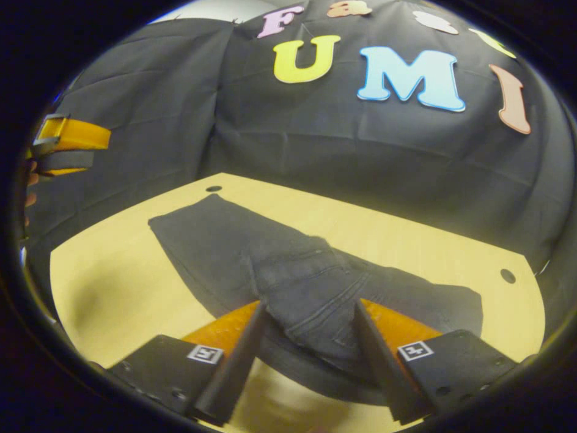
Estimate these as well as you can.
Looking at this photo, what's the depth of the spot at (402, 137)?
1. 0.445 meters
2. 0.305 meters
1.
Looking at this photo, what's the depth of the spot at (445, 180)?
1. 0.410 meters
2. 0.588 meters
1.
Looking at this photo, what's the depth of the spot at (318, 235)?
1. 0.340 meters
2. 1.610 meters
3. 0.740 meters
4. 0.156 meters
1.
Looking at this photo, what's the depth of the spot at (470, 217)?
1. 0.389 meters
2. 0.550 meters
1.
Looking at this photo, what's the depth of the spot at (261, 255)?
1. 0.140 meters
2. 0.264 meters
2.
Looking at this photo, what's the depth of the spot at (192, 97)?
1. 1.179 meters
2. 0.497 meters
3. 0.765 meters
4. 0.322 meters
3.
